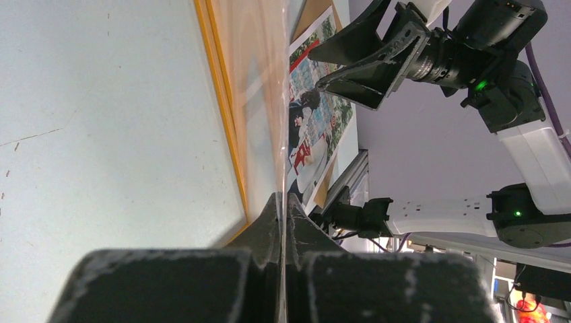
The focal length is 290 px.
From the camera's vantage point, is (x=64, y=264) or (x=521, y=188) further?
(x=521, y=188)

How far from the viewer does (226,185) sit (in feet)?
1.275

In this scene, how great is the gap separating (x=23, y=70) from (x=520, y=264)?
1.254m

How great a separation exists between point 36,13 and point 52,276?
0.651 feet

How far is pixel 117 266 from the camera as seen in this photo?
0.107ft

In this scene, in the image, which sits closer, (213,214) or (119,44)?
(119,44)

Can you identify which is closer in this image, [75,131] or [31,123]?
[31,123]

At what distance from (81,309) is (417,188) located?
100.0 centimetres

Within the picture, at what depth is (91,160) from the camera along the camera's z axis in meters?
0.244

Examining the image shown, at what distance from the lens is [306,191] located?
23.10 inches

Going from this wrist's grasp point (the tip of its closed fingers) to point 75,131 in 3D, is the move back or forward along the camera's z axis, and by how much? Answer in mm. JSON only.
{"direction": "forward", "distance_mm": 83}

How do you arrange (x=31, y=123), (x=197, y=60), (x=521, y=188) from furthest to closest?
1. (x=521, y=188)
2. (x=197, y=60)
3. (x=31, y=123)

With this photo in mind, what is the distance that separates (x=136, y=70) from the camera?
0.892 feet

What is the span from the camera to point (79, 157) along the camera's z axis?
0.236m

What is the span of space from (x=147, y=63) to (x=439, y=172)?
846 millimetres

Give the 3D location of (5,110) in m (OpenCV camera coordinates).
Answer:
(-0.193, -0.035, 0.196)

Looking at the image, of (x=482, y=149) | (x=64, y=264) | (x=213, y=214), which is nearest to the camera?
(x=64, y=264)

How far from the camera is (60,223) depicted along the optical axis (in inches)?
8.99

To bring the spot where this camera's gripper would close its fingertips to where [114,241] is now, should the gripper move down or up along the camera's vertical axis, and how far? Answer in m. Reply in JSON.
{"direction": "down", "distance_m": 0.055}

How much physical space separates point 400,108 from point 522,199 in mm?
436

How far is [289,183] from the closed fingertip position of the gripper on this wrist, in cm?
37.8

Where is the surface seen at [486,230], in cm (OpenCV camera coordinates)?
(34.5, 12.0, 49.8)

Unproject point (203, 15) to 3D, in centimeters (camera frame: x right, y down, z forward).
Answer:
(-9.7, -16.8, 33.0)

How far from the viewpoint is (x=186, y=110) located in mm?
325

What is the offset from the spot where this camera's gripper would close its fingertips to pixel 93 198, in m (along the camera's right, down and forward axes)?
(-0.166, 0.013, 0.098)

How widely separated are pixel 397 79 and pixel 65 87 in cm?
31.2

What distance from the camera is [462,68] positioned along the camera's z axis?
0.346m
